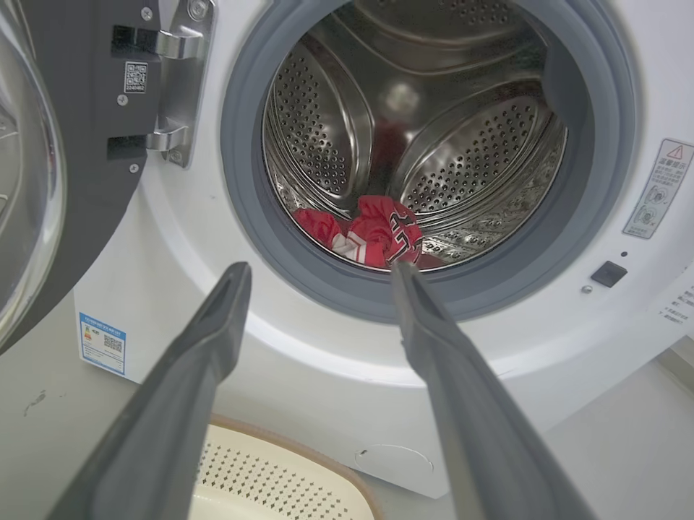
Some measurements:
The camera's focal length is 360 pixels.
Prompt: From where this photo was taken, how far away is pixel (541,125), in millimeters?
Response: The camera is 642 millimeters from pixel (541,125).

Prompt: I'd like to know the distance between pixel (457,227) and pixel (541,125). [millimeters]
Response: Just about 235 millimeters.

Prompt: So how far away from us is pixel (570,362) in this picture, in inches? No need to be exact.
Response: Around 15 inches.

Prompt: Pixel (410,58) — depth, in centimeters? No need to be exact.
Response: It's about 59 centimeters away.

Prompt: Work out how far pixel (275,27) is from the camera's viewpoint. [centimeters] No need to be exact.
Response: Estimated at 26 centimeters.

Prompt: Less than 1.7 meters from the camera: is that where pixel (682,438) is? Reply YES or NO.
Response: YES

